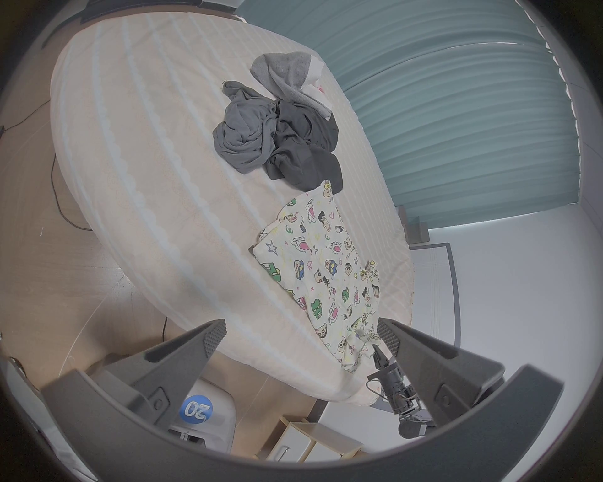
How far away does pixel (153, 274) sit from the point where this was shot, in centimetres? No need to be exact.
18 cm.
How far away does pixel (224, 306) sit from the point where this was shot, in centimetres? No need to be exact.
23 cm.
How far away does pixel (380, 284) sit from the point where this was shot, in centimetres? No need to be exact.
76 cm.
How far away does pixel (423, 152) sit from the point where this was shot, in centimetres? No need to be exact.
117 cm.
